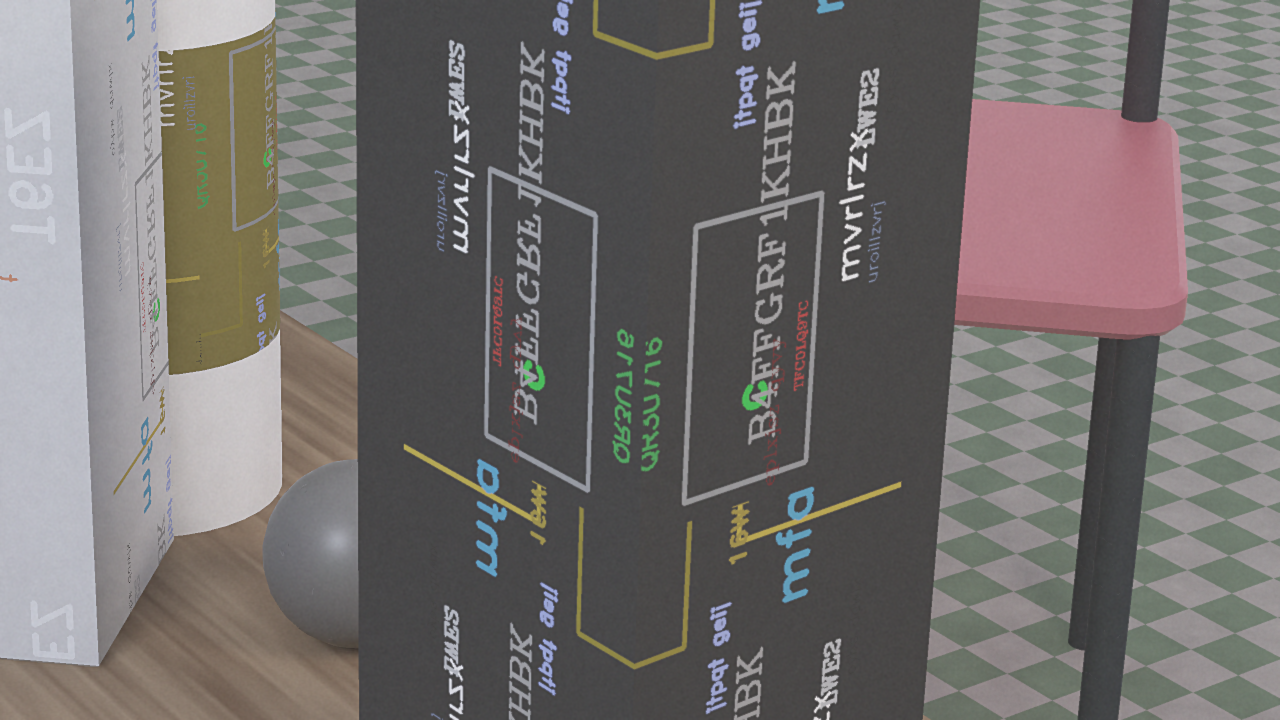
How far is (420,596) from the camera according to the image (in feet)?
1.596

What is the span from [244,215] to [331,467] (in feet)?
0.232

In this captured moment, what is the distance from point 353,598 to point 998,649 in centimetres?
186.6

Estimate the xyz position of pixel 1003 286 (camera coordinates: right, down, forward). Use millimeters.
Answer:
(238, -48, 1910)

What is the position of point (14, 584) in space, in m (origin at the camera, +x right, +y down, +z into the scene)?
(-0.129, 0.046, 0.602)

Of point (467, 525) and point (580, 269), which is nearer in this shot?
point (580, 269)

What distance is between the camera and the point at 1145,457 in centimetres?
194.9

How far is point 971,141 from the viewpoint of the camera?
2.189 m

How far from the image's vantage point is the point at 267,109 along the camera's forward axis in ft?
2.130

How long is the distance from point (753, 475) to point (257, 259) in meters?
0.236

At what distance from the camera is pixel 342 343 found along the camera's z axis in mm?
2986

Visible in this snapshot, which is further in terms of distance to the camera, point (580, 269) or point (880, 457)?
point (880, 457)

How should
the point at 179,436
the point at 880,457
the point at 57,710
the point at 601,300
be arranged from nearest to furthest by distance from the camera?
the point at 601,300 → the point at 880,457 → the point at 57,710 → the point at 179,436

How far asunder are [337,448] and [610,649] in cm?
27.6

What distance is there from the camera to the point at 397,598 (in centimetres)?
49.2

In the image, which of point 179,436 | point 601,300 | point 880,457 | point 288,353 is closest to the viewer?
point 601,300

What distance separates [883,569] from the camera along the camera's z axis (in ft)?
1.564

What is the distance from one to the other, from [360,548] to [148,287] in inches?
5.81

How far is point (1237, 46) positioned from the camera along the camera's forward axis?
410.4 cm

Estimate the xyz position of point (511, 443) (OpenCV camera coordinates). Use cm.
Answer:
(-2.0, 1.3, 45.6)

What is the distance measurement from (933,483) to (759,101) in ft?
0.280

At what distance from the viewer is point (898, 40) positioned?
1.440ft
